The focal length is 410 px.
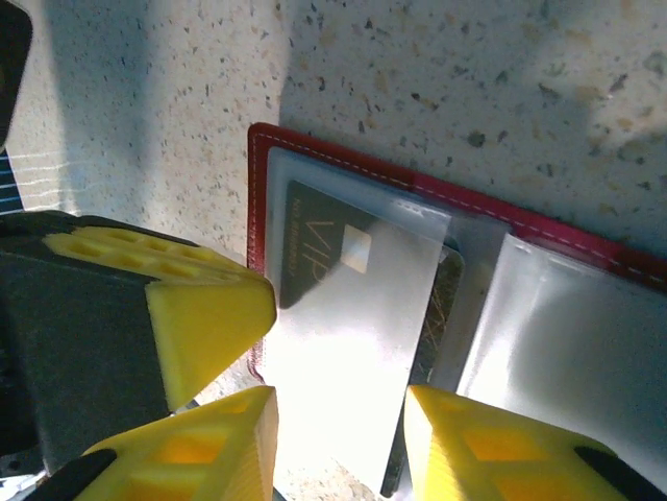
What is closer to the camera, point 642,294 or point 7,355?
point 642,294

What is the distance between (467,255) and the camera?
8.7 cm

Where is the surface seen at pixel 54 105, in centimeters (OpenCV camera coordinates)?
(-19.7, -10.5, 28.4)

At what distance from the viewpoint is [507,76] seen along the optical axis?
7.6 centimetres

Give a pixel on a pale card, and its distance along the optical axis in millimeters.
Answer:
[354,355], 120 millimeters

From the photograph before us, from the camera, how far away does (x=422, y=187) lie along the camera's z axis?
95 mm

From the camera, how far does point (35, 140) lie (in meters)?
0.355

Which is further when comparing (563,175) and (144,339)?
(144,339)

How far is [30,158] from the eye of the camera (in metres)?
0.390

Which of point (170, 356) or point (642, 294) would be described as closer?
point (642, 294)

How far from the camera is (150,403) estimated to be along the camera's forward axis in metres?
0.103

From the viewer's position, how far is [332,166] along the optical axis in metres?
0.111

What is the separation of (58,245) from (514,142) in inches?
4.42

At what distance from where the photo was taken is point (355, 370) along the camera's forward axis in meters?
0.121

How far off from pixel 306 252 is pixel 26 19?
0.105 m

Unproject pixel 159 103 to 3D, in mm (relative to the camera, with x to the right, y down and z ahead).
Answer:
(-75, -65, 174)

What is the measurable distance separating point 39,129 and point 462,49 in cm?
37.7
